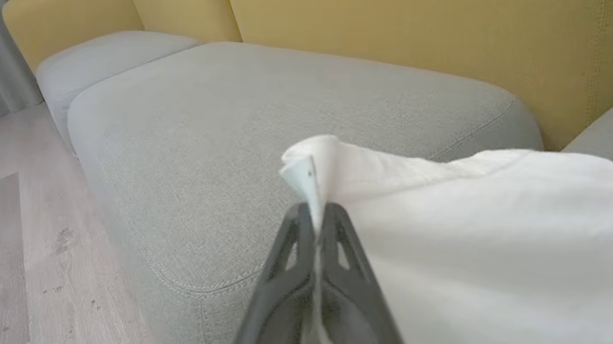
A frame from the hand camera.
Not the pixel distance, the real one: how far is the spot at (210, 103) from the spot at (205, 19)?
Measured point to point, the spot at (210, 103) and the spot at (205, 19) are 35.5 inches apart.
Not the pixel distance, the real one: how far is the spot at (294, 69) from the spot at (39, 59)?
Measured point to point, the spot at (294, 69) and the spot at (39, 59) are 83.4 inches apart.
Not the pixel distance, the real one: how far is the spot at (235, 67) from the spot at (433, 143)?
Measured point to point, the spot at (235, 67) and the spot at (433, 143) are 22.2 inches apart.
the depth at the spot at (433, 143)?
The depth of the spot at (433, 143) is 19.5 inches.
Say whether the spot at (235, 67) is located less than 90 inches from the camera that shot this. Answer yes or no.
yes
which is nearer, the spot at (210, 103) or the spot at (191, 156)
Depth-wise, of the spot at (210, 103) and the spot at (191, 156), the nearer is the spot at (191, 156).
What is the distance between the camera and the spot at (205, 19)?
The spot at (205, 19) lies at roughly 59.2 inches from the camera.
